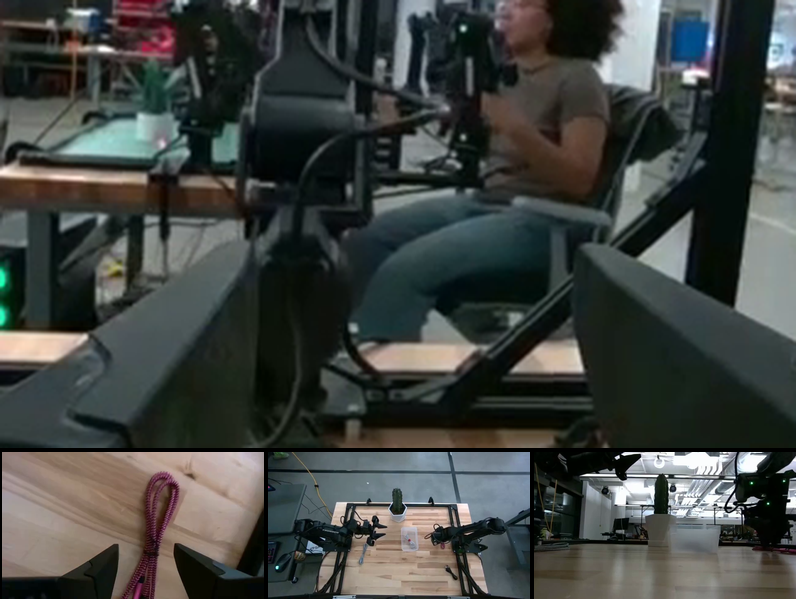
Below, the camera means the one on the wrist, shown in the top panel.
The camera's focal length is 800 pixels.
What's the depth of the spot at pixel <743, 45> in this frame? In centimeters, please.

64.7 cm.

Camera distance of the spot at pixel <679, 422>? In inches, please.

3.3 in.

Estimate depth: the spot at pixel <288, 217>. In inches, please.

19.2 in.

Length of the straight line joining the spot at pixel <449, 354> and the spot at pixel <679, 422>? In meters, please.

0.714 m.

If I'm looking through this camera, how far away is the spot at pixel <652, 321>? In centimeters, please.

8.6 cm.

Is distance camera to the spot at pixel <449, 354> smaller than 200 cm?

Yes.

